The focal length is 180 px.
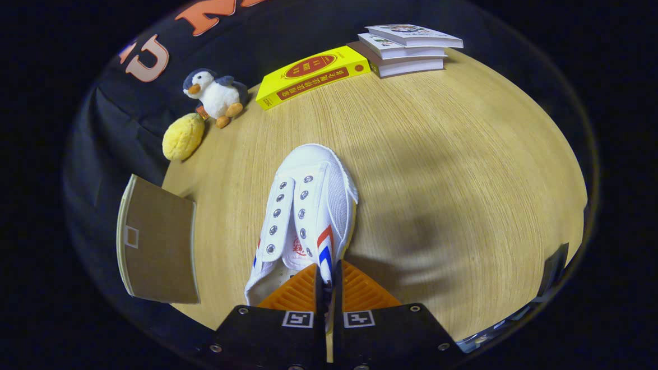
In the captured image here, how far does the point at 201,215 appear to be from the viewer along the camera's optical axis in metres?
0.312

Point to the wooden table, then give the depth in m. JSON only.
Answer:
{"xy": [469, 165], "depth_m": 0.178}

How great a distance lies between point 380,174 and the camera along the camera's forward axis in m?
0.216

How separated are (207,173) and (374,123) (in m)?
0.381

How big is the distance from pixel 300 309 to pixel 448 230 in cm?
16.7

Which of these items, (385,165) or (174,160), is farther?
(174,160)

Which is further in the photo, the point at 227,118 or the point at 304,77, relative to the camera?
the point at 227,118

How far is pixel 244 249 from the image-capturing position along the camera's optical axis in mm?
238

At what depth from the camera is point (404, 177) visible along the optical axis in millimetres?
204

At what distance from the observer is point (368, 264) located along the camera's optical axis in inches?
6.86

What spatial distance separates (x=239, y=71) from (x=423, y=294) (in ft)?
2.853

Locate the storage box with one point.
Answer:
(157,246)

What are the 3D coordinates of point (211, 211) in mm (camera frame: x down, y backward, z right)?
(57, -304, -231)

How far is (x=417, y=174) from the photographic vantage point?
200 mm

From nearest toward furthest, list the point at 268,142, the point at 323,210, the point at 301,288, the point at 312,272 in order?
the point at 301,288, the point at 312,272, the point at 323,210, the point at 268,142

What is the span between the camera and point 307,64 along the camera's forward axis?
36.9 cm

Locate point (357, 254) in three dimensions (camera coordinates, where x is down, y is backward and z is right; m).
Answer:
(0.086, -0.183, 0.031)

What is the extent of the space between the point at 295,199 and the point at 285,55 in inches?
25.43

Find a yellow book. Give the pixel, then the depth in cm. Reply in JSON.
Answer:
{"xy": [313, 75], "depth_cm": 32.4}

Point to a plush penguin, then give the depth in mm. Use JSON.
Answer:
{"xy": [216, 95], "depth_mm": 369}

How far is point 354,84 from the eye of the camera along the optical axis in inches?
12.53

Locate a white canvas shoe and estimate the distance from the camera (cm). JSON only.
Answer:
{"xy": [306, 209], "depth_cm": 15.2}
